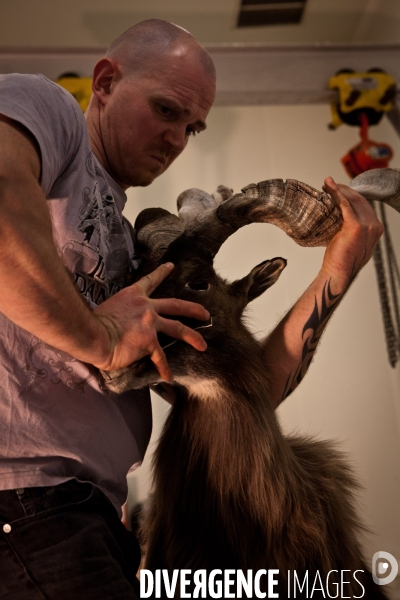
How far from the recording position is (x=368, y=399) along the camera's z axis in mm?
3443

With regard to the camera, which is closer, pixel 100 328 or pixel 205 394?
pixel 100 328

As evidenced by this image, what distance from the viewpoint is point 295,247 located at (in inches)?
142

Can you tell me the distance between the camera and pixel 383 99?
301cm

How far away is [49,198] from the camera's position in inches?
51.0

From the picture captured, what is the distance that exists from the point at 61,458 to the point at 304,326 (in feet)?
2.40

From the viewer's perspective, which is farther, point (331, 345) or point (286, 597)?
point (331, 345)

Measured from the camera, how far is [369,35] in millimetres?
3918

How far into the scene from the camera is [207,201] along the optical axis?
6.60ft

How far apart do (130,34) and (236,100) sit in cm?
143

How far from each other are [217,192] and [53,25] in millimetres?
2392

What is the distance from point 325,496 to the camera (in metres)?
1.67

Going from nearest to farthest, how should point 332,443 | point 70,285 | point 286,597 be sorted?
point 70,285, point 286,597, point 332,443

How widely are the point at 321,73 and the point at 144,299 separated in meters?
2.24

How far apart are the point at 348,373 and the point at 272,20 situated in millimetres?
2201

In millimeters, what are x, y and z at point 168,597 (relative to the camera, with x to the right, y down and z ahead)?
(-78, 738, 1542)

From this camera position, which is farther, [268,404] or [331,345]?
[331,345]

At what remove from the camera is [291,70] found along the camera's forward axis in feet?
9.91

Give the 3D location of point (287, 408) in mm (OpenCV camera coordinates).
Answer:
(485, 601, 3443)

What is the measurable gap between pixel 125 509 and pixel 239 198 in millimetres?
1644

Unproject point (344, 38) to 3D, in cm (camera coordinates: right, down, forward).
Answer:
(93, -168, 400)

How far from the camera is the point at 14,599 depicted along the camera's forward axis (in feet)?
3.69

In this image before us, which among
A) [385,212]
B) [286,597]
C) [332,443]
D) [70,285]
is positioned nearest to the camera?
[70,285]
